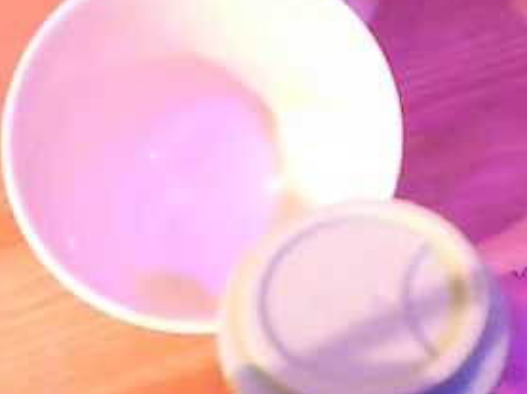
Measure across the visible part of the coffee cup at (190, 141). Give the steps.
True size ~ 7.8 cm
Opposite edges: (3, 160), (400, 121)
Size in pixels = sqrt((400 - 3)**2 + (160 - 121)**2) = 399 px
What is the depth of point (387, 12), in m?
0.264
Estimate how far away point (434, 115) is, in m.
0.257
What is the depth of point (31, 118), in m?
0.175
